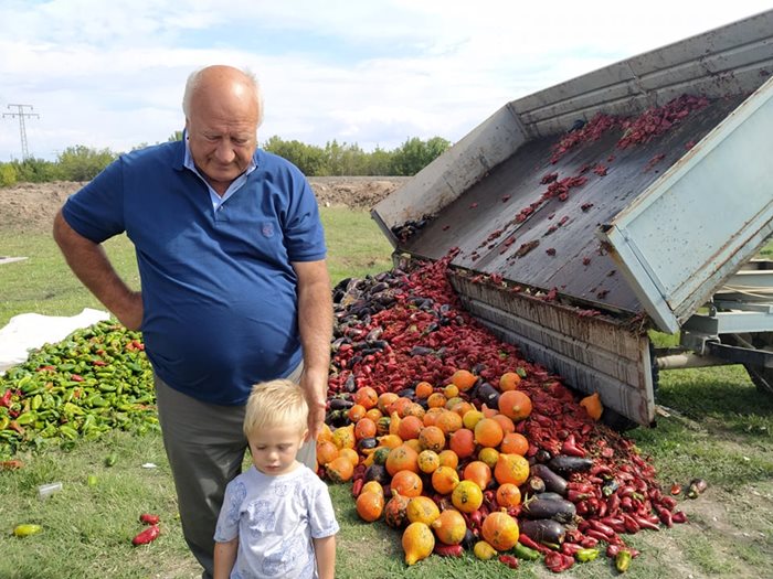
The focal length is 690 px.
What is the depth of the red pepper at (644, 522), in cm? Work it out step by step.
Opposite edges: (631, 515), (660, 528)
Physical span ~ 19.1 cm
Apparent span = sqrt((660 - 631)**2 + (528 - 515)**2) = 32 px
Distance = focal length * physical span / apparent span = 690 * 19.1 / 32 = 411.8 cm
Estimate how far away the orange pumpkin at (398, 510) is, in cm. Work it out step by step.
Opposite edges: (396, 492), (396, 529)
Physical span ~ 22.5 cm
Apparent span = 529 - 492 = 37 px
Distance = focal length * physical span / apparent span = 690 * 22.5 / 37 = 419.6 cm
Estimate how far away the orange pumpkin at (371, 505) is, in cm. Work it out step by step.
Opposite edges: (369, 491), (369, 522)
Physical span ~ 19.8 cm
Apparent span = 522 - 491 = 31 px
Distance = focal length * physical span / apparent span = 690 * 19.8 / 31 = 440.7 cm
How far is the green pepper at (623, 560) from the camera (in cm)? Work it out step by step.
Opposite edges: (623, 548), (623, 573)
Physical span ~ 14.0 cm
Apparent span = 573 - 548 = 25 px
Distance = focal length * physical span / apparent span = 690 * 14.0 / 25 = 386.4 cm
